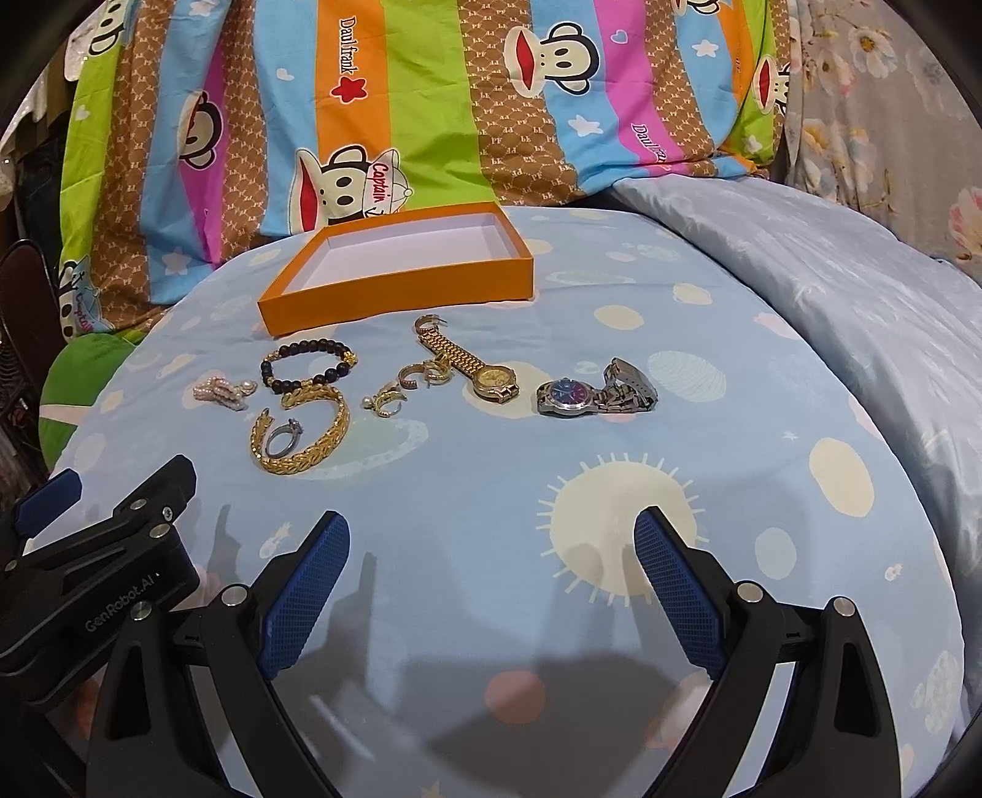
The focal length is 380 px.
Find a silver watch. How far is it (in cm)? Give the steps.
Position in the image: (629, 391)
Endpoints: (538, 390), (650, 383)
Size in pixels = sqrt((650 - 538)^2 + (390 - 383)^2) = 112 px
True size ≈ 5.7 cm
Depth = focal length * true size / size in pixels = 380 * 5.7 / 112 = 19.3 cm
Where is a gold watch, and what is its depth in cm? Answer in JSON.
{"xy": [496, 383], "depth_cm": 19.6}
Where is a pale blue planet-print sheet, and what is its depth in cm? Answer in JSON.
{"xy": [492, 644], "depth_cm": 11.0}
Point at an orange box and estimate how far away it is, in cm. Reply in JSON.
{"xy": [455, 253], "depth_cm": 34.7}
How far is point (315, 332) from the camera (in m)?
0.255
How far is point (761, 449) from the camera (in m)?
0.158
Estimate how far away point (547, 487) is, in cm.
15.4
